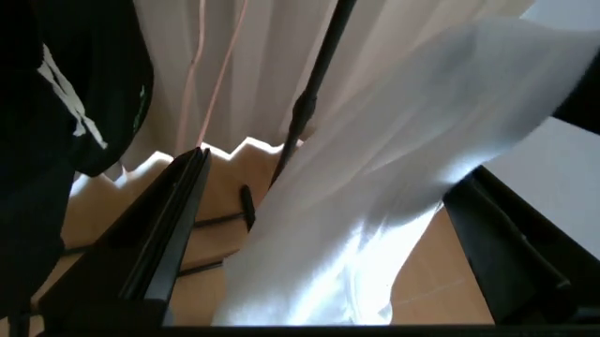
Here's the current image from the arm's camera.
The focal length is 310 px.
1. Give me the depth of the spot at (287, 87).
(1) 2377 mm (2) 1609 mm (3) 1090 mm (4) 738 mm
3
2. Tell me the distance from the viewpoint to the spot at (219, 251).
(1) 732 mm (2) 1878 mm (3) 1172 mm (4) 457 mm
3
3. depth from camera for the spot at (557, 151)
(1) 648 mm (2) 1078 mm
2
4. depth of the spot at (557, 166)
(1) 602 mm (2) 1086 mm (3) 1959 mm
2
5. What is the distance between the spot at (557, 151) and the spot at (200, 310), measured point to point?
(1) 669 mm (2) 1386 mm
2
